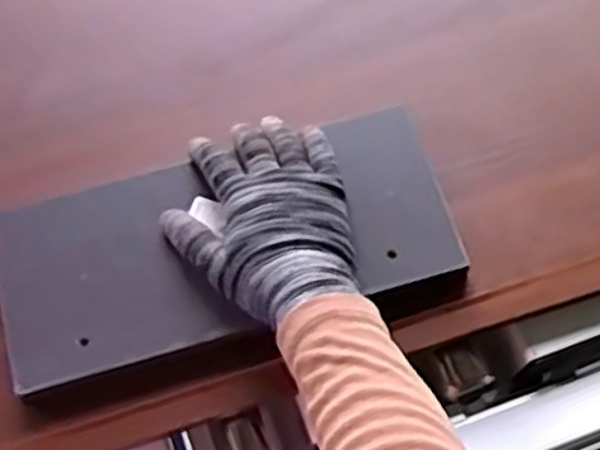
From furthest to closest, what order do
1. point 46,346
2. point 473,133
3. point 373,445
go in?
1. point 473,133
2. point 46,346
3. point 373,445

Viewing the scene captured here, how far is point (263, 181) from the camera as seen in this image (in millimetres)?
581

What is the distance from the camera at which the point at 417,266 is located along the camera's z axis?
1.942 ft

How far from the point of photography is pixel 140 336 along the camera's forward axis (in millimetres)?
571

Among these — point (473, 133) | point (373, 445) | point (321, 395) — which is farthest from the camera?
point (473, 133)

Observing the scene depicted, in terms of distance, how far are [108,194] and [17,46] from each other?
16.4cm

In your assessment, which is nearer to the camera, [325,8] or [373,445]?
[373,445]

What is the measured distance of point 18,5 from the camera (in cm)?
69.8

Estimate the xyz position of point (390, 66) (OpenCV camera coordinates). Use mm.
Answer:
(72, -126, 668)

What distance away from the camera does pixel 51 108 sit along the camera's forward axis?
654 mm

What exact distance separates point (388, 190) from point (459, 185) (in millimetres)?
53

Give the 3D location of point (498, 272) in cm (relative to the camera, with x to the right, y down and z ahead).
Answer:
(14.2, 3.4, 60.2)

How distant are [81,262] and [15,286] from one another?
0.155ft

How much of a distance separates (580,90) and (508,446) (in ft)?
0.92

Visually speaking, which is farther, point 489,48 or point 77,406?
point 489,48

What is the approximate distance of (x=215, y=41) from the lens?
67.6 centimetres

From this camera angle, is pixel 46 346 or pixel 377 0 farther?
pixel 377 0

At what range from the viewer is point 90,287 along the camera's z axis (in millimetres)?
588

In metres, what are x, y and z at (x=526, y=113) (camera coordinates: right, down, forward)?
(0.175, -0.086, 0.650)

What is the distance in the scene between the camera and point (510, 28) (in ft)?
2.26

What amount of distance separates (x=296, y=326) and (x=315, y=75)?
23.9cm

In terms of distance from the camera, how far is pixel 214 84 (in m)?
0.66

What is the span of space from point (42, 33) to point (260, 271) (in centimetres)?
29.7
